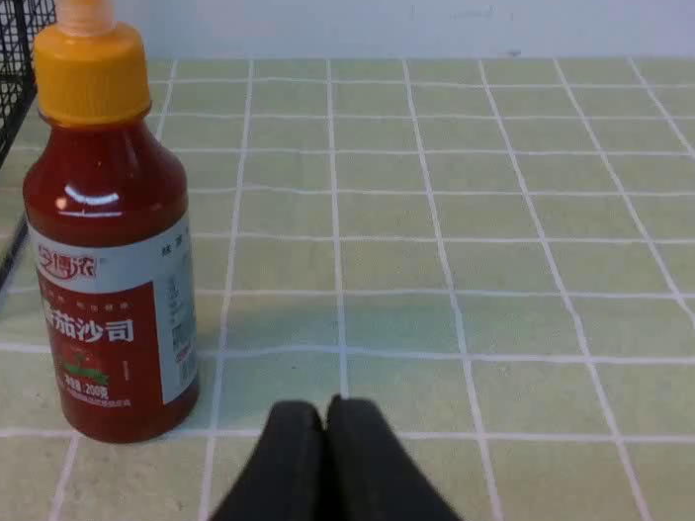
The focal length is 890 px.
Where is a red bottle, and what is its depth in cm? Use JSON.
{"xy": [106, 180], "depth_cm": 26.8}
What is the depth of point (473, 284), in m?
0.40
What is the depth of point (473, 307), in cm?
38.2
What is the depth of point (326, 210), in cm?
44.1
